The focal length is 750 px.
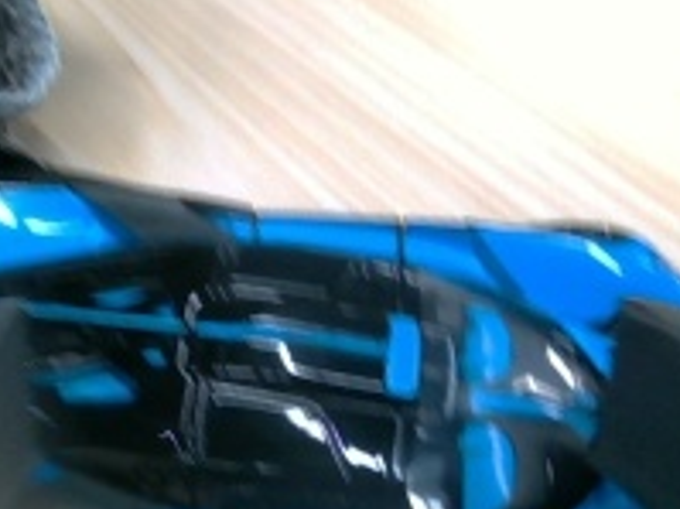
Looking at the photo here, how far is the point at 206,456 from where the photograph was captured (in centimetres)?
9.6

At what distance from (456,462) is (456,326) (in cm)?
2.0

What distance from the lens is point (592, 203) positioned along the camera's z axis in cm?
16.3

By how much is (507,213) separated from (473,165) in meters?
0.014

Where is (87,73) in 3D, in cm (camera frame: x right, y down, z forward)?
(-6.3, -4.5, 18.1)

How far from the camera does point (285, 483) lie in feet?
0.313

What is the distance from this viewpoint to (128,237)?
0.380ft

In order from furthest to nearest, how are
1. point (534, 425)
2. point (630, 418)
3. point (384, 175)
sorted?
point (384, 175), point (534, 425), point (630, 418)

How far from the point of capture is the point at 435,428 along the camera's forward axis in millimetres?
101

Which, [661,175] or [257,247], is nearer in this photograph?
[257,247]

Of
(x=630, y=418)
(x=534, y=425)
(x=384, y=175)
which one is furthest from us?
(x=384, y=175)

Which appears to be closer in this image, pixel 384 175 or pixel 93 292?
pixel 93 292

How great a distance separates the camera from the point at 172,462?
9.5cm

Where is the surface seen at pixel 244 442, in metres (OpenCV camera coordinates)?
(-0.013, 0.025, 0.096)

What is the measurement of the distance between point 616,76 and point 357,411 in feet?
0.404

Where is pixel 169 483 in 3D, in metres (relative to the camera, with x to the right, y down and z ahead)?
(-0.023, 0.030, 0.095)

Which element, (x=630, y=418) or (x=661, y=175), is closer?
(x=630, y=418)

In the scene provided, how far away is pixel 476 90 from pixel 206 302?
0.101 metres

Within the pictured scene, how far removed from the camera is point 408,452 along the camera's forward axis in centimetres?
9.8

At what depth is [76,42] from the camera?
187mm

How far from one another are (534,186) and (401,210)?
2.9 cm

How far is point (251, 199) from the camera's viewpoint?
159 millimetres

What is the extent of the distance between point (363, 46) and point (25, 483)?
0.134 m
